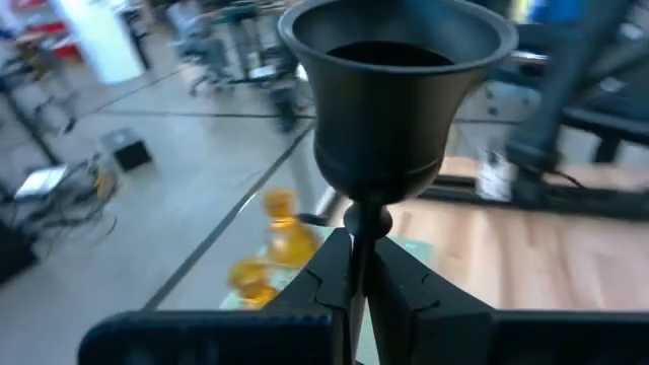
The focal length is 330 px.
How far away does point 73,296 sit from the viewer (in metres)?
1.795

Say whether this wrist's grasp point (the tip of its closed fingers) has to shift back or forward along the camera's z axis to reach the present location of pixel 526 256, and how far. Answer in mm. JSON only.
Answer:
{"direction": "forward", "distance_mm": 428}

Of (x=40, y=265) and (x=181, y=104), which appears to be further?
(x=181, y=104)

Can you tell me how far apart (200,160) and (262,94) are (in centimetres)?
151.0

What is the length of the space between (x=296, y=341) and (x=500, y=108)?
3216 mm

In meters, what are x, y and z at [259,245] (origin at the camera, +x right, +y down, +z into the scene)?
(-0.396, 0.350, 1.906)

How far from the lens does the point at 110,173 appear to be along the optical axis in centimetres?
284.1

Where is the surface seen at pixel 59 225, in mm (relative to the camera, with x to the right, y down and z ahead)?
(-1965, 294, 2379)

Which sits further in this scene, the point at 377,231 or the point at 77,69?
the point at 77,69

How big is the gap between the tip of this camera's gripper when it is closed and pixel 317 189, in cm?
218.2

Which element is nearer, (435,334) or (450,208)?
(435,334)

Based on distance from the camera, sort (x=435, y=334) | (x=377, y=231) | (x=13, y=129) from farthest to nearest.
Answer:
(x=13, y=129) > (x=377, y=231) > (x=435, y=334)

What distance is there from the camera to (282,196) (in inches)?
15.41

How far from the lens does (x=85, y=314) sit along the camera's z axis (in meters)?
1.677

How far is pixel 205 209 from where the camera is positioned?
2.281m

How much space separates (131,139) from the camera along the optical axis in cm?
297.7

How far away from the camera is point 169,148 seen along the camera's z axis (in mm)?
3178

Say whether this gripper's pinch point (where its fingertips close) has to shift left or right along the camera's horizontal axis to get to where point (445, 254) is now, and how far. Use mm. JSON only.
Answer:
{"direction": "right", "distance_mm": 194}

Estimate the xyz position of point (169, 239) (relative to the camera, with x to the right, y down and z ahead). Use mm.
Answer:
(-999, 344, 2073)

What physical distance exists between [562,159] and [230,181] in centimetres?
227.0

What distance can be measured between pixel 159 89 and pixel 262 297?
5242 millimetres

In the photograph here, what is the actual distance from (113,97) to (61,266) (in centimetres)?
351.7

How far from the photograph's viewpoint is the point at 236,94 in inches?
165.25

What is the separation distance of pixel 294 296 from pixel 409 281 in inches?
0.97

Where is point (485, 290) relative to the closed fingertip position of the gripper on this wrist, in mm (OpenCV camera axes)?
(231, 141, 389)

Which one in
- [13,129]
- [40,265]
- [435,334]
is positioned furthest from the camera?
[13,129]

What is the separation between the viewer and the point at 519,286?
49.4 centimetres
